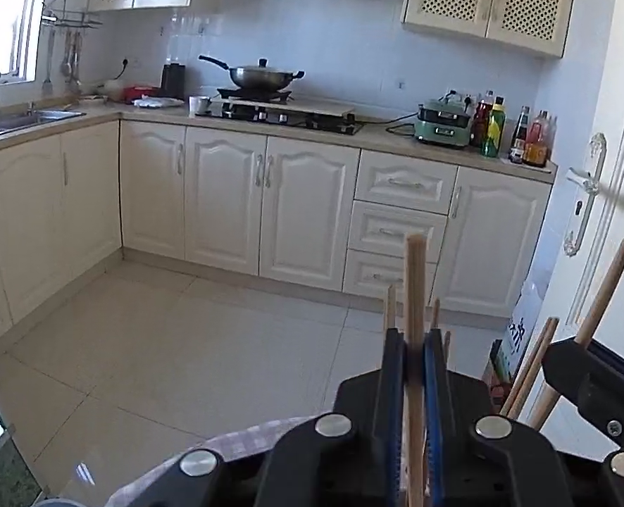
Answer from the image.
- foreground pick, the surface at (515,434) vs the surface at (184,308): The surface at (515,434).
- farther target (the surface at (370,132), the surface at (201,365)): The surface at (370,132).
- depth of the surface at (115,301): 184 cm.
